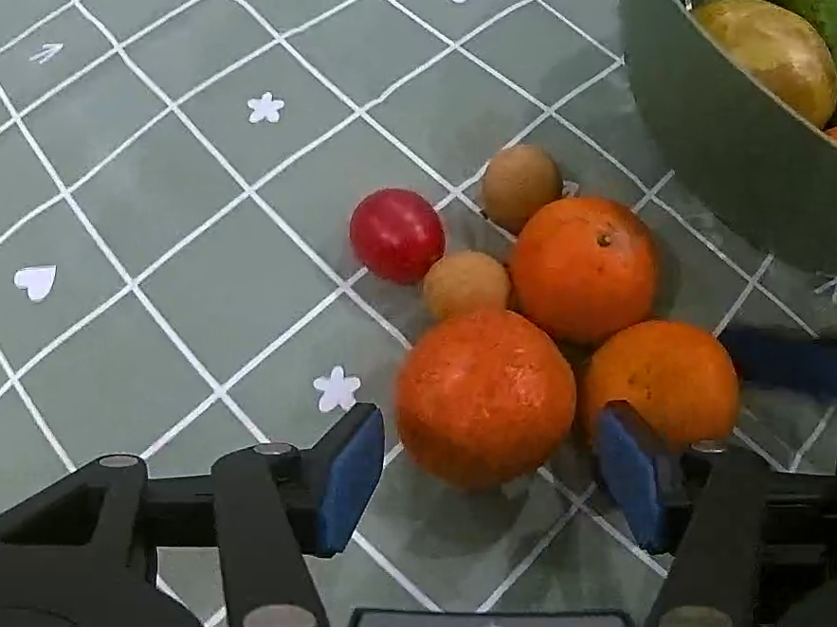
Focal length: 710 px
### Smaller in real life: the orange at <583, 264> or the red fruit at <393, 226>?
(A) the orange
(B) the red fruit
B

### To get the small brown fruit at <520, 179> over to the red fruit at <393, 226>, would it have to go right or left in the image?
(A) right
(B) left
B

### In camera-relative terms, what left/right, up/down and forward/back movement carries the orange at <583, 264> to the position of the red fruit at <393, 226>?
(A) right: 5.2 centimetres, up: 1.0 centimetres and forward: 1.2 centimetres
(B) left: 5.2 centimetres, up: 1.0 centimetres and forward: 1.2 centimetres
B

